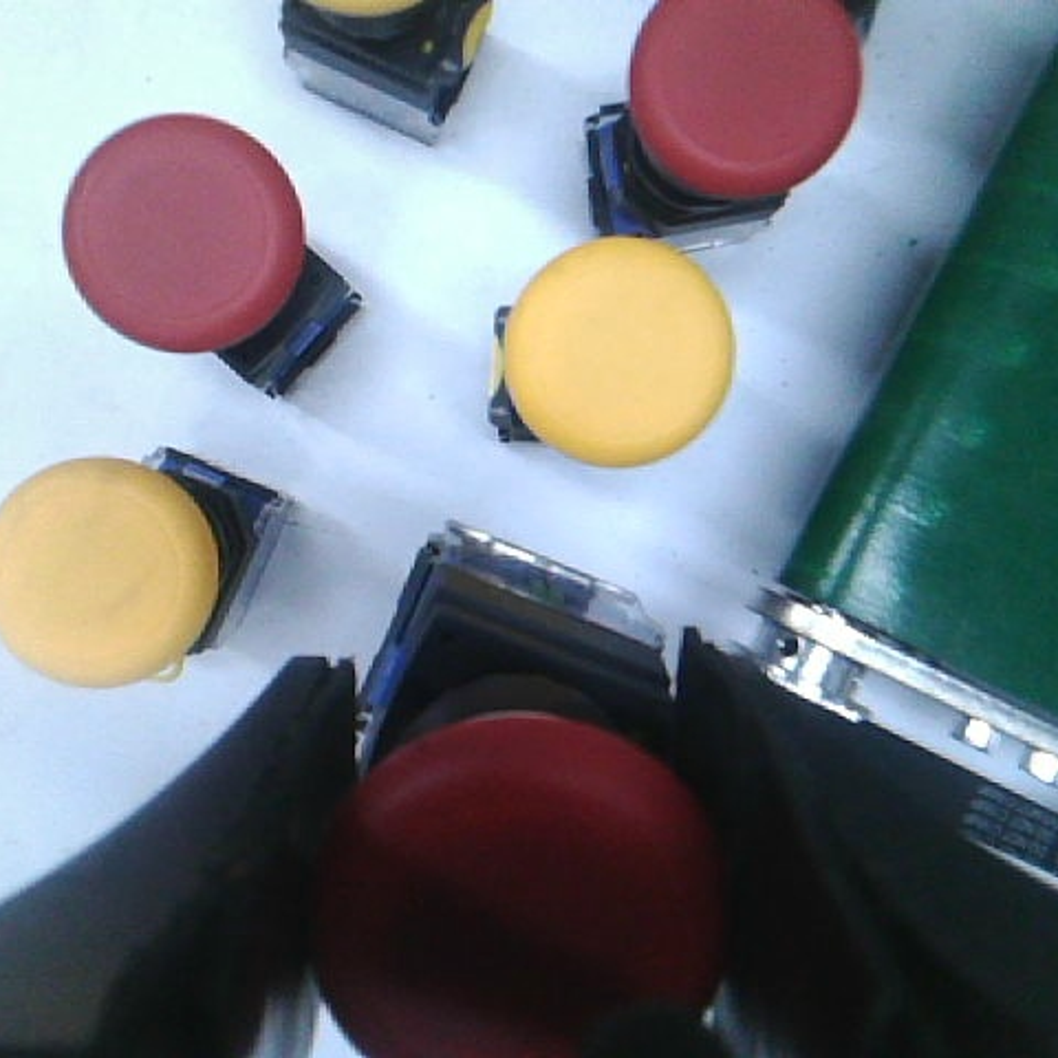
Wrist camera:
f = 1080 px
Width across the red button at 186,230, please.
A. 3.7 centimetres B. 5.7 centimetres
A. 3.7 centimetres
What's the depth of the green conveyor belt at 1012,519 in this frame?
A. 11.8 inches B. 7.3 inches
B. 7.3 inches
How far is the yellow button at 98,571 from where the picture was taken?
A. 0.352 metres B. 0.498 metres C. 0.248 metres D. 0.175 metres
D. 0.175 metres
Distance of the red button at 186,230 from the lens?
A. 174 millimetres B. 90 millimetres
A. 174 millimetres
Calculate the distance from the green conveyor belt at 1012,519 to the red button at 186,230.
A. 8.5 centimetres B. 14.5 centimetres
B. 14.5 centimetres
